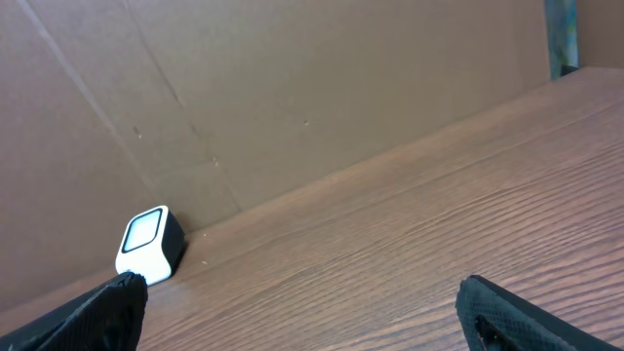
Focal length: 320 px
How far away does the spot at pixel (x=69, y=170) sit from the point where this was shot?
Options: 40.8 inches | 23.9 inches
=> 23.9 inches
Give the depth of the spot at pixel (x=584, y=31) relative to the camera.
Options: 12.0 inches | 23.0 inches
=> 23.0 inches
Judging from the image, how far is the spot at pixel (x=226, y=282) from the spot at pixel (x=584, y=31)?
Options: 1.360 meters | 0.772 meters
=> 0.772 meters
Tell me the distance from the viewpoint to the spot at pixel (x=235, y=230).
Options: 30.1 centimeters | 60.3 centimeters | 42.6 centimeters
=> 60.3 centimeters
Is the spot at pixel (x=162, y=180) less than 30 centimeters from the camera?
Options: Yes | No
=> No
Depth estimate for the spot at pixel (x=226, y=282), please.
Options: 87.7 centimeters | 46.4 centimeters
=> 46.4 centimeters
